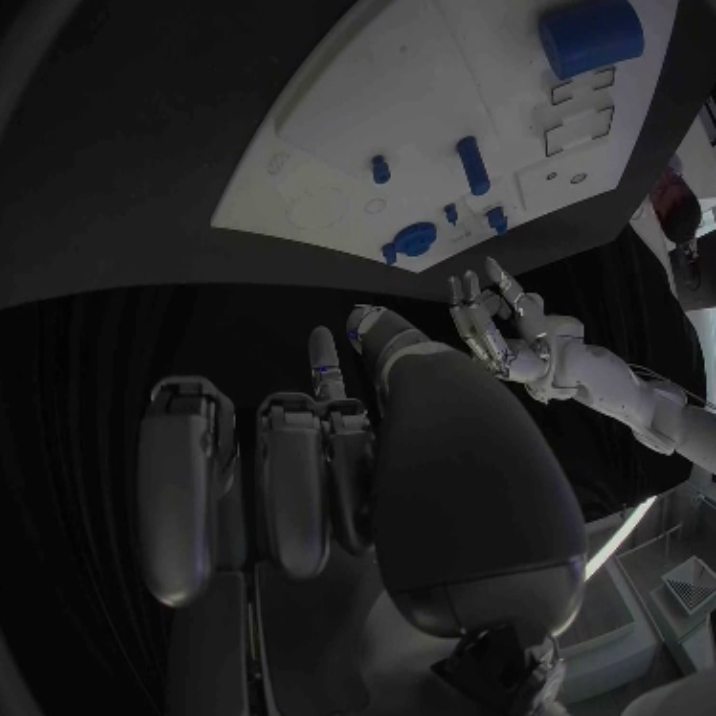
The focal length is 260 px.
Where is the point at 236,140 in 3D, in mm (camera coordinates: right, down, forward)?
(-87, -121, 147)

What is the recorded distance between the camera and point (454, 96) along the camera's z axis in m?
0.127

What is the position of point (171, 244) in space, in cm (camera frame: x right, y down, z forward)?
(-18.7, -9.2, 21.3)

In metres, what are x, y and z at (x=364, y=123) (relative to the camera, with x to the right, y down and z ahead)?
(0.001, -0.121, 0.141)

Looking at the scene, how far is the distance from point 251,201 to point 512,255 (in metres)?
0.566

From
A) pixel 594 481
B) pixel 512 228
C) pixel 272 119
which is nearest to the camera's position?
pixel 272 119

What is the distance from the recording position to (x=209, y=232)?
223mm

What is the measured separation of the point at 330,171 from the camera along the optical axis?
0.195 metres

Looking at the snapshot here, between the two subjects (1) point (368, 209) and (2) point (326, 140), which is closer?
(2) point (326, 140)

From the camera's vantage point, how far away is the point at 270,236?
26.6 centimetres

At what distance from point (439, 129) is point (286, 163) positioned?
0.114 metres

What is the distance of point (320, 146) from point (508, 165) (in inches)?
7.74

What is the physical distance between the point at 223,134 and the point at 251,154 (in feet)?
0.078

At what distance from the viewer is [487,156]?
20.0 cm

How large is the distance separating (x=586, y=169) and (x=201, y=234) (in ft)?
1.408

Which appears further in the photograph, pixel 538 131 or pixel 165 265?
pixel 165 265

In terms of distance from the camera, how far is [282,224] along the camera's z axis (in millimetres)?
246

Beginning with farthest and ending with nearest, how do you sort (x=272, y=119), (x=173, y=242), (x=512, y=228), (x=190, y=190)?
(x=512, y=228) > (x=173, y=242) > (x=190, y=190) > (x=272, y=119)

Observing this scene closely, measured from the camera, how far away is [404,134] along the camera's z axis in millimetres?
156

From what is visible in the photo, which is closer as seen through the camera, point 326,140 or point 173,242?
point 326,140

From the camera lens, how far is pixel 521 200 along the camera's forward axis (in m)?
0.275

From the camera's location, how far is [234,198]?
0.621ft

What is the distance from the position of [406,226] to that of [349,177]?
0.432ft
